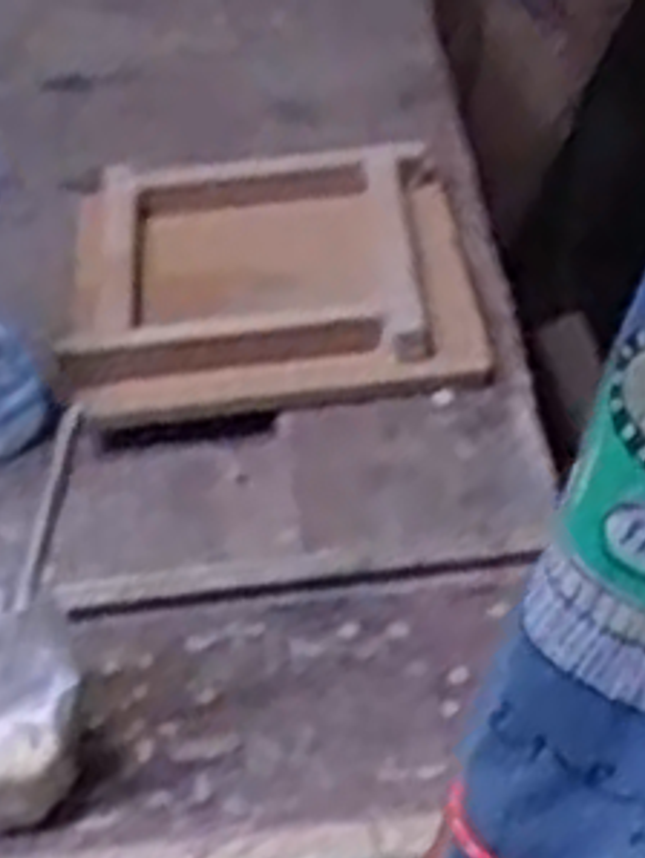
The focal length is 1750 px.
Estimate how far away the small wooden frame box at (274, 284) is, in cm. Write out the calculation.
Opposite edges: (54, 352), (477, 300)
Actual size ~ 20.2 cm
Apparent size = sqrt((477 - 54)**2 + (352 - 300)**2) = 426 px
Distance from the camera = focal length * actual size / apparent size = 1750 * 20.2 / 426 = 83.0 cm
